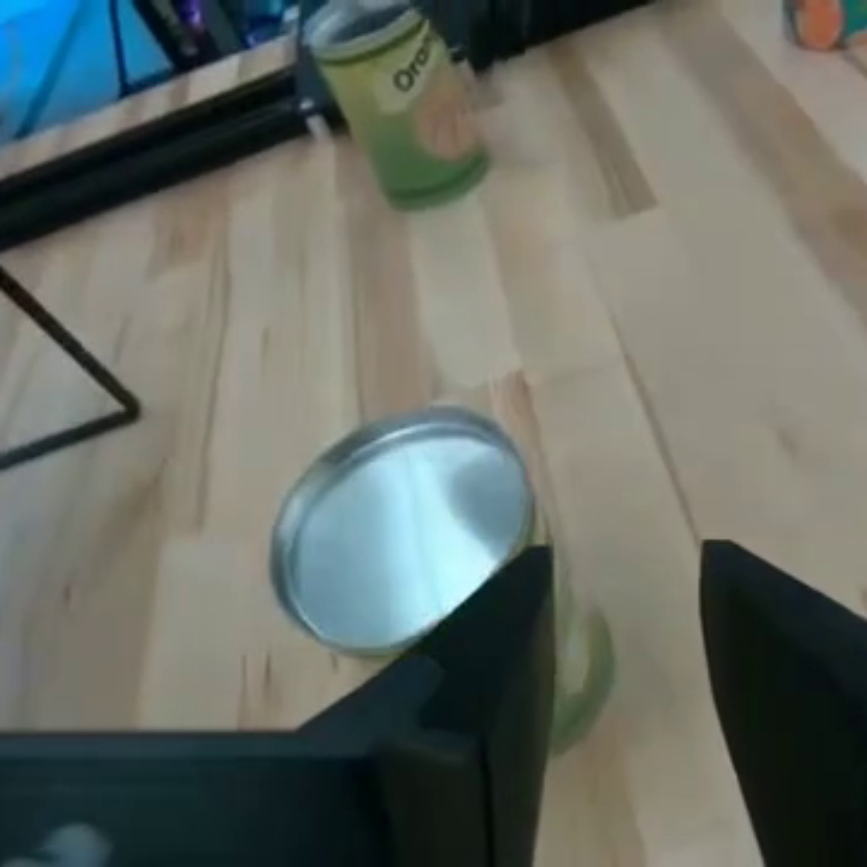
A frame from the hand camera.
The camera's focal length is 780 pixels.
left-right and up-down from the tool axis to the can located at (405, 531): 4.5 centimeters to the left; 2.8 centimeters down
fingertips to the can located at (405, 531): 8.8 centimeters
